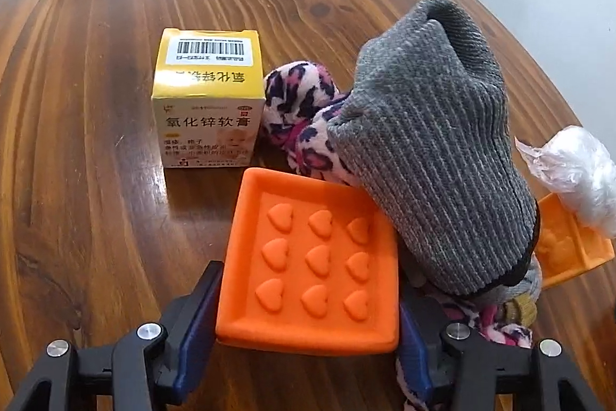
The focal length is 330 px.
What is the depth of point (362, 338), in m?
0.085
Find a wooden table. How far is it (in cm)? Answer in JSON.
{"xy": [32, 127], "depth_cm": 14.5}
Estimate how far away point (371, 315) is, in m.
0.090
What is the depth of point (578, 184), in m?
0.131
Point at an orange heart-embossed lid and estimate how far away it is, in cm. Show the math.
Position in the image: (310, 271)
Endpoints: (225, 255), (398, 276)
Span in the image = √((398 − 225)² + (276 − 255)²) = 174 px
Real span ≈ 5.3 cm
Distance = focal length × real span / span in the image = 330 × 5.3 / 174 = 10.1 cm
